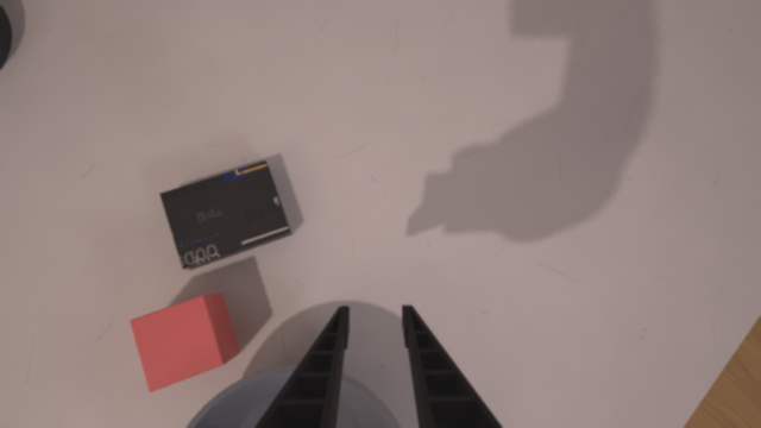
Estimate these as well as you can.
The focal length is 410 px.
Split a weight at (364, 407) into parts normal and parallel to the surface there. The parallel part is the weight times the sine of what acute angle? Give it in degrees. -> 63
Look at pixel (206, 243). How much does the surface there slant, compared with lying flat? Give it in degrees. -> 0
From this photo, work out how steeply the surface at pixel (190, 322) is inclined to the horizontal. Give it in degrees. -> 0
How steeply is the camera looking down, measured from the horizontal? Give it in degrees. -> 78
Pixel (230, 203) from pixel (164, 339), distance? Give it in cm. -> 8.4
